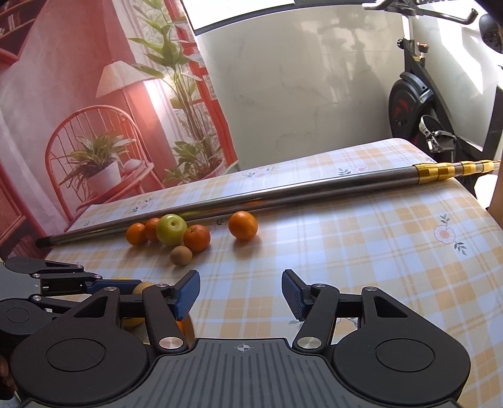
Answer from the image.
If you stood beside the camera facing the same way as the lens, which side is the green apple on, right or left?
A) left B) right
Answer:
A
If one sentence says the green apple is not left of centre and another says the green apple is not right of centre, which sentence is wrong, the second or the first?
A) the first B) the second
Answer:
A
